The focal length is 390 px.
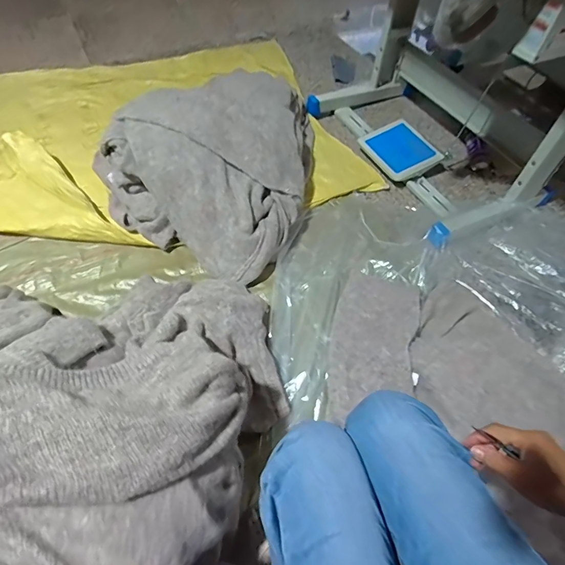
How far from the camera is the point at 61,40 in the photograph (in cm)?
175.3

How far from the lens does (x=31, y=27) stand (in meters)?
1.775

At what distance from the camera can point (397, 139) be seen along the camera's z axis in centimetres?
132.8

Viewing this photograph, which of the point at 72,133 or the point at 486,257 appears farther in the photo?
the point at 72,133

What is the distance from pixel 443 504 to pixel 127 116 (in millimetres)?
1120

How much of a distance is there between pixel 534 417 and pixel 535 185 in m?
0.675

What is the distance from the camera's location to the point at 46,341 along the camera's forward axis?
68.1cm

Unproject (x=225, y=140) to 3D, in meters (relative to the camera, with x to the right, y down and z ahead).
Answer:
(-0.159, -0.393, 1.079)

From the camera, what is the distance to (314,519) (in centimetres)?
43.6

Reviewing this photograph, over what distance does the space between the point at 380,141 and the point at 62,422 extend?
3.934ft

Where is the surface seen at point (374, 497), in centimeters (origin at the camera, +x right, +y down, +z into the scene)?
(11.4, 26.5, 48.0)

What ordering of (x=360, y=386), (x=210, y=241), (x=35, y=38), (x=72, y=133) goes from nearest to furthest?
(x=360, y=386), (x=210, y=241), (x=72, y=133), (x=35, y=38)

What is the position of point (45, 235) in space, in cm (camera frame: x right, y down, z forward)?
(-69.8, -13.8, 114.4)

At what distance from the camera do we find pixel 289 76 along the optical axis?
165.3cm

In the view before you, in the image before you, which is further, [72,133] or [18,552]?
[72,133]

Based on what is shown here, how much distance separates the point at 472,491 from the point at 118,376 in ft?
1.787

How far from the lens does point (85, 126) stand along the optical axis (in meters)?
1.435

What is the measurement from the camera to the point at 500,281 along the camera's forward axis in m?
1.080

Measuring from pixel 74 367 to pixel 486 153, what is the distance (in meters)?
1.323

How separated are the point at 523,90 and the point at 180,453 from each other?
1.787 metres

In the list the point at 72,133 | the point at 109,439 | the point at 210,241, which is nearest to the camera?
the point at 109,439

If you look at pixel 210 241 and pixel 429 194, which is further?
pixel 429 194

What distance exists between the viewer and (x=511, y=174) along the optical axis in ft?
4.219
